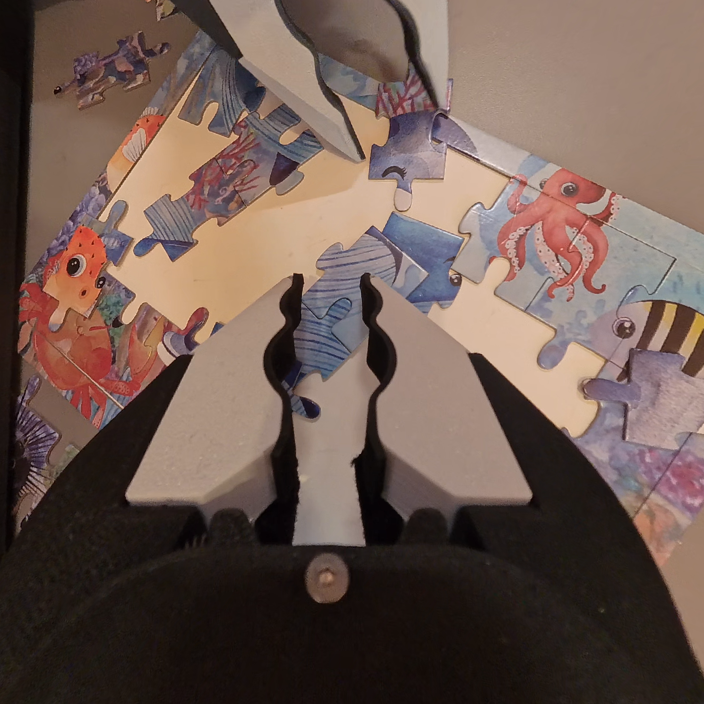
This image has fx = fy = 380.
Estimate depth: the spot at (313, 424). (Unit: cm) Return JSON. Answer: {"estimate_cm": 16.8}
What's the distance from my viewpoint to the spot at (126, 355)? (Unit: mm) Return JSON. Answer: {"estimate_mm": 184}
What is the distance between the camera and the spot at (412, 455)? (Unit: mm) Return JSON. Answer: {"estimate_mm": 73}
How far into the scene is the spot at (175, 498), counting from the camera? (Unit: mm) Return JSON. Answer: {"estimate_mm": 64}
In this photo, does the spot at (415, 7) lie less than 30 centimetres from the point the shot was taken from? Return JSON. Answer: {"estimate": true}
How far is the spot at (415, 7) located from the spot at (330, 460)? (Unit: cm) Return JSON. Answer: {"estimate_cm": 17.3}
